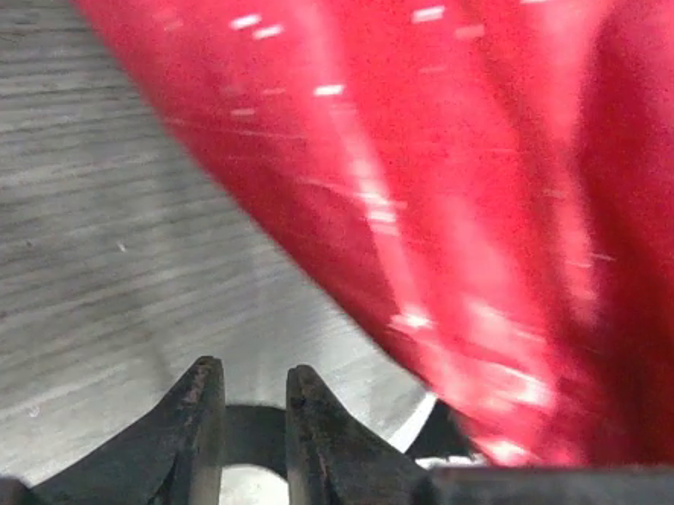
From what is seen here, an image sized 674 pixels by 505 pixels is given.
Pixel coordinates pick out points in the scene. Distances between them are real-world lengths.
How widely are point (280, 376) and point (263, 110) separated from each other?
0.092 meters

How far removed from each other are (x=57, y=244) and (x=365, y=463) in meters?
0.087

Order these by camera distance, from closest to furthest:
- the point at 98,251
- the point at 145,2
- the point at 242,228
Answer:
the point at 145,2
the point at 98,251
the point at 242,228

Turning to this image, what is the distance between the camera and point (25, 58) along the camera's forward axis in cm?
12.2

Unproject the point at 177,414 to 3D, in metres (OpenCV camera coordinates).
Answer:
(-0.026, 0.026, 0.102)

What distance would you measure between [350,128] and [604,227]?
65 millimetres

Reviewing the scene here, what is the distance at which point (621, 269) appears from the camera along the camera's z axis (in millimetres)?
158

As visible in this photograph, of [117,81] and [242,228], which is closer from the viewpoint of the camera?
[117,81]

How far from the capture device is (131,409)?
0.527 feet

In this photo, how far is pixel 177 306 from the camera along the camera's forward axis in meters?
0.163

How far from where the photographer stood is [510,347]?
0.157m

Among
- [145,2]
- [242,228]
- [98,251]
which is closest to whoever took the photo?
[145,2]

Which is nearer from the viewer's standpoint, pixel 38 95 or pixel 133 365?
pixel 38 95

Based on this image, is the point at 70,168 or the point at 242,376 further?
the point at 242,376

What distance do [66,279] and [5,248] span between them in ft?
0.051

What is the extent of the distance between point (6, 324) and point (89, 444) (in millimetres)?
40

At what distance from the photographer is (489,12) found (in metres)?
0.156

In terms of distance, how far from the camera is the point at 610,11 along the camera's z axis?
0.156m

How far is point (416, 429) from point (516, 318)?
0.106 metres

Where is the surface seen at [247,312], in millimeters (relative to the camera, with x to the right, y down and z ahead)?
(-25, 17, 182)

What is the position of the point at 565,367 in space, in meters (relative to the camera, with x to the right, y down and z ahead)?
(0.053, 0.027, 0.160)

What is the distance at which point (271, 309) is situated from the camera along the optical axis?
7.41 inches

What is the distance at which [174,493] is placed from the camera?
7.3cm
